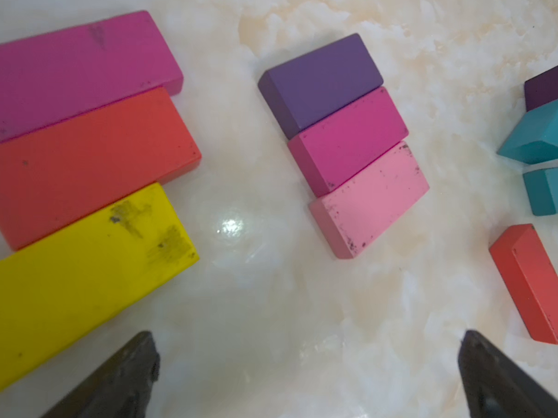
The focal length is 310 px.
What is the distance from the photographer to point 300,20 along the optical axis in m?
0.159

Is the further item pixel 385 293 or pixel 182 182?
pixel 385 293

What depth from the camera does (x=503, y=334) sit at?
0.179m

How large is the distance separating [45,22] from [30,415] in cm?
12.5

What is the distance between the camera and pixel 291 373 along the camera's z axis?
0.135m

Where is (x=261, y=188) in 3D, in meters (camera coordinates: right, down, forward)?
(-0.007, -0.009, 0.140)

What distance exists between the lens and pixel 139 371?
9.8 centimetres

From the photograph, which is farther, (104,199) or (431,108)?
(431,108)

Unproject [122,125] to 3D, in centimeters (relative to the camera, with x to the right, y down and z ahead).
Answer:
(-5.3, -2.8, 11.1)

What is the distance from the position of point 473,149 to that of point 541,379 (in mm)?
138

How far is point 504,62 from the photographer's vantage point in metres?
0.219

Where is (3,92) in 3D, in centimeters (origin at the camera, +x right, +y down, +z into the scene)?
(-8.4, -3.4, 10.2)

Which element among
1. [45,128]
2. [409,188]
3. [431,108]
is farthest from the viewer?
[431,108]

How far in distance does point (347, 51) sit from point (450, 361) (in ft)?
0.523

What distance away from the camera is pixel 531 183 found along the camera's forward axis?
0.662 feet

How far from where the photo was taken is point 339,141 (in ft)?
0.457

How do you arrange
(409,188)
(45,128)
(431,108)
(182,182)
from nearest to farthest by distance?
(45,128), (182,182), (409,188), (431,108)

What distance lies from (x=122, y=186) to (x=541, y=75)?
28.6 centimetres

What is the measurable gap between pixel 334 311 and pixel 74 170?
113 millimetres

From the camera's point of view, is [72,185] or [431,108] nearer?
[72,185]

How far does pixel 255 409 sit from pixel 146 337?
0.184 feet

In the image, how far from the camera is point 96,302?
103mm

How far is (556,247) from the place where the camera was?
208 millimetres
